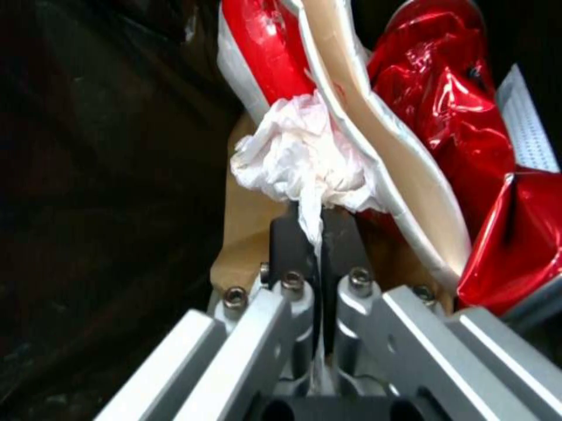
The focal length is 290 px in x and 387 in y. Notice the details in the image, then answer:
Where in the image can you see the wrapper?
(263, 47)

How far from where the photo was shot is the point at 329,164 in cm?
11.4

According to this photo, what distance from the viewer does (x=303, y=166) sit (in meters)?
0.115

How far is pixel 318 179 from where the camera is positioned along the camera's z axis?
114 millimetres

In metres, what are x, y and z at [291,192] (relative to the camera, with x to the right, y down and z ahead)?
(0.004, -0.006, 0.116)

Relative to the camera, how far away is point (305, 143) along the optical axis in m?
0.115

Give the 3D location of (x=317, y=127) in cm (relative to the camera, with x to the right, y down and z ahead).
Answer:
(1.4, -2.5, 11.4)

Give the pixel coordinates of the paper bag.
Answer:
(246, 233)

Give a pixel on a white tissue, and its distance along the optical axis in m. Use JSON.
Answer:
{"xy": [298, 158], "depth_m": 0.115}

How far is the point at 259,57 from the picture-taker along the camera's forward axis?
0.128m

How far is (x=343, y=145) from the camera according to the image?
0.113m

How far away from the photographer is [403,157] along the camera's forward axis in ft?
0.371

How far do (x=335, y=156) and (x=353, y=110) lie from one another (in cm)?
1.5

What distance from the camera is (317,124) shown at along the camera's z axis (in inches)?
4.50
